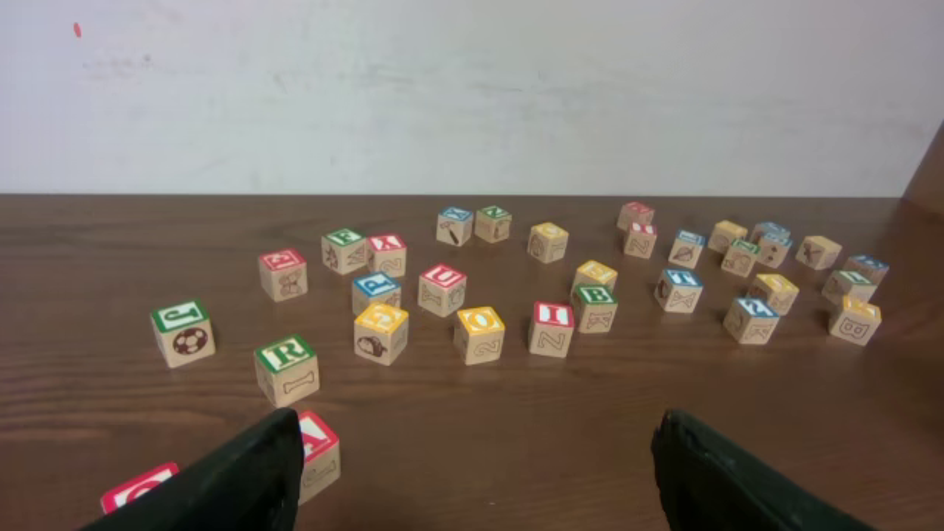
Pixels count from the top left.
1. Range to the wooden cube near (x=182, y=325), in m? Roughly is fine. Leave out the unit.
0.32
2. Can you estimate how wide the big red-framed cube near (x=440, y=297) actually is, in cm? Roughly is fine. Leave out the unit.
4
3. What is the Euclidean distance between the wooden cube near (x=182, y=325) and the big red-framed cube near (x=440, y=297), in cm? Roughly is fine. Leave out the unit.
19
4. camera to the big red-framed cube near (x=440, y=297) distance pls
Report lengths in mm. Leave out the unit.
400
